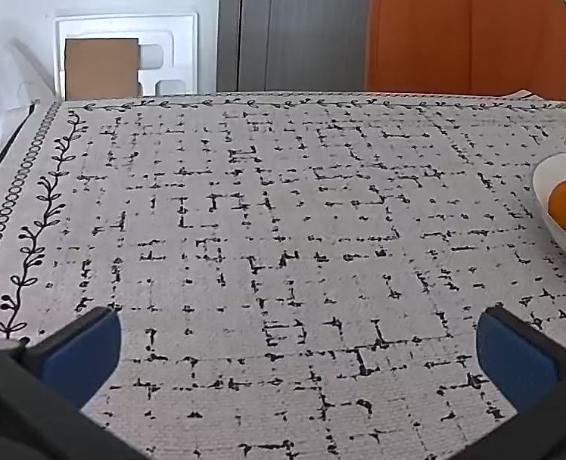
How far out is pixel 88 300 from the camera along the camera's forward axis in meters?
0.331

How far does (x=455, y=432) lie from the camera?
270 mm

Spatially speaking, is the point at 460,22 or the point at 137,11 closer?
the point at 460,22

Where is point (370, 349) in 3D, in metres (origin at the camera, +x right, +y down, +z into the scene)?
(0.050, 0.070, 0.320)

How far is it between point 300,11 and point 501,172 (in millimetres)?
1413

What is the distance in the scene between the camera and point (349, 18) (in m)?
1.785

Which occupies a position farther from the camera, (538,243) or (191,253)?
(538,243)

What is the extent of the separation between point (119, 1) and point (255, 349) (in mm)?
1619

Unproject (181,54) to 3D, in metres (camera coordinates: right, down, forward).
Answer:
(-0.331, -0.563, 1.744)

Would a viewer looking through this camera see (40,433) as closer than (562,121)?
Yes

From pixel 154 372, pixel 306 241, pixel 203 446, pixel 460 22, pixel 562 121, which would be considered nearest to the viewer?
pixel 203 446

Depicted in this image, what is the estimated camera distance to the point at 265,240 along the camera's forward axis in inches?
15.35

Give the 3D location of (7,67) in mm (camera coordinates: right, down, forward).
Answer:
(-836, -471, 1500)

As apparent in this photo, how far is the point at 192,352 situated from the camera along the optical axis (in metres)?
0.308

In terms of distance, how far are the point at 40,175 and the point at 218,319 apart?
0.739ft

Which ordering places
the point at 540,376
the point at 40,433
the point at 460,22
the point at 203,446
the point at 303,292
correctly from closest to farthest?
the point at 40,433 → the point at 540,376 → the point at 203,446 → the point at 303,292 → the point at 460,22

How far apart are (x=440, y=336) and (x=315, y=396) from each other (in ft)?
0.299

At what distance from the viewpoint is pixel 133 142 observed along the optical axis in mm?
512

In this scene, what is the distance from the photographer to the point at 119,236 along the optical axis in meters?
0.386

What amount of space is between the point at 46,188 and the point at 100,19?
140.8 cm

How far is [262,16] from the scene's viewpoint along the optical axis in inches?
68.25

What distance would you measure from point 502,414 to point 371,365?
79 mm

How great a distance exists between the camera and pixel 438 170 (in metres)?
0.492
